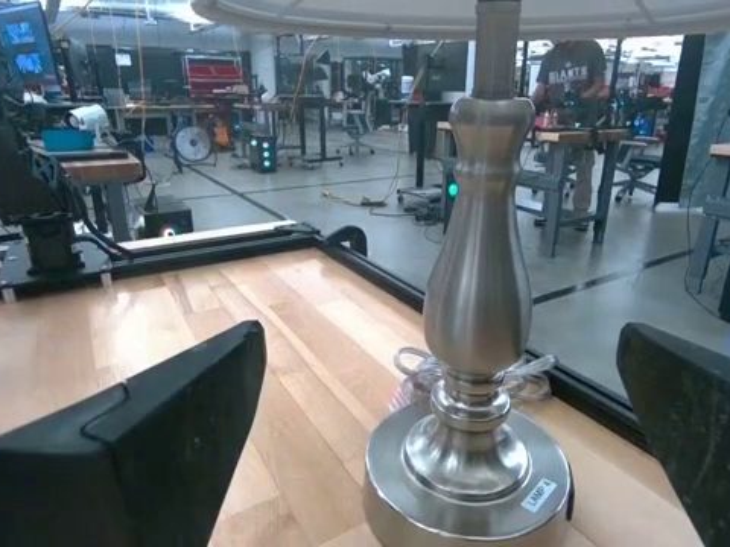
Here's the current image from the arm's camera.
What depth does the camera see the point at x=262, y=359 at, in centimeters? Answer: About 10.8 cm
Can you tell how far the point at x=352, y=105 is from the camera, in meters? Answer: About 5.072 m
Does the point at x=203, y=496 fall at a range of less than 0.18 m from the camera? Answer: Yes
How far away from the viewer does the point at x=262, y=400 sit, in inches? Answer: About 16.9 in
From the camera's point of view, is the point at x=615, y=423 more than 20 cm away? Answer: Yes
